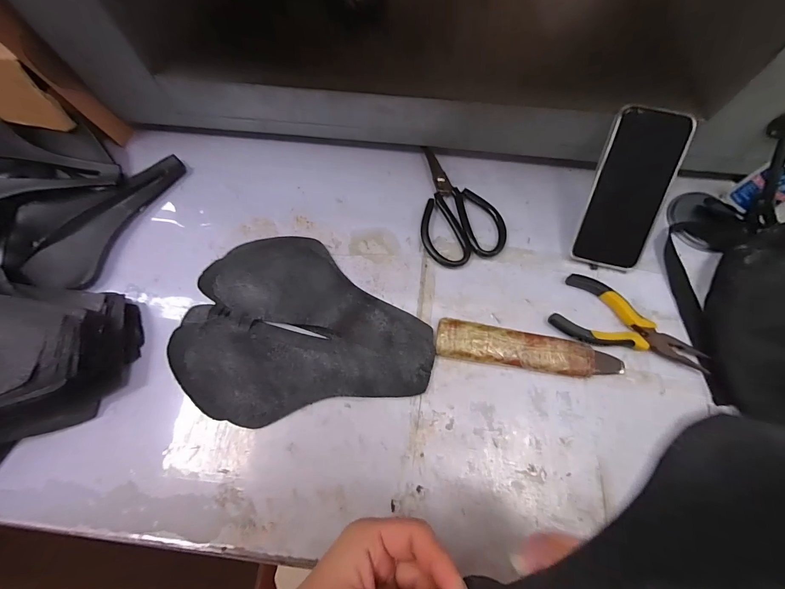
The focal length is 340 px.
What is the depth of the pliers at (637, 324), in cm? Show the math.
Opposite edges: (566, 278), (708, 374)
Actual size across the line of sight ≈ 18.2 cm
Size in the image = √((708 - 566)² + (374 - 278)²) = 171 px
Depth = focal length × actual size / size in the image = 340 × 18.2 / 171 = 36.2 cm
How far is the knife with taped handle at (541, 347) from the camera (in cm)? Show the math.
Opposite edges: (436, 336), (624, 367)
Actual size across the line of sight ≈ 20.0 cm
Size in the image = √((624 - 436)² + (367 - 336)²) = 191 px
Depth = focal length × actual size / size in the image = 340 × 20.0 / 191 = 35.6 cm
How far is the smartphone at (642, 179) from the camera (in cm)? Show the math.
Opposite edges: (661, 109), (598, 266)
Actual size across the line of sight ≈ 18.5 cm
Size in the image = √((661 - 598)² + (266 - 109)²) = 169 px
Depth = focal length × actual size / size in the image = 340 × 18.5 / 169 = 37.2 cm
